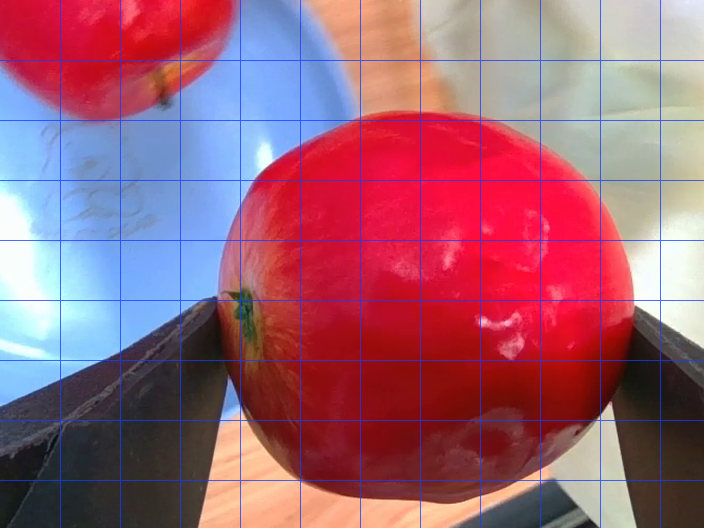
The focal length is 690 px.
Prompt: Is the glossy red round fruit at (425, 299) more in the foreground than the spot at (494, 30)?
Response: yes

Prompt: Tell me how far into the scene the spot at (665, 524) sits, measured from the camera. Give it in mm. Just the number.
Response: 110

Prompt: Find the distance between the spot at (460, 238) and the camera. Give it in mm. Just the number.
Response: 104

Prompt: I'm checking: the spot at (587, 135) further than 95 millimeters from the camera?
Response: yes

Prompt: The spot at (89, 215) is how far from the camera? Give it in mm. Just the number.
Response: 267

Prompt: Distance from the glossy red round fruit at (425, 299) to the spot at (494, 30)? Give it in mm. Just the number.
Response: 195

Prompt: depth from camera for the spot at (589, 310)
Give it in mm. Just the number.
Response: 108

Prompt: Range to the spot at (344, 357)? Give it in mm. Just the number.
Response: 106

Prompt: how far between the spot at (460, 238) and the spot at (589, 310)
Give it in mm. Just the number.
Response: 25

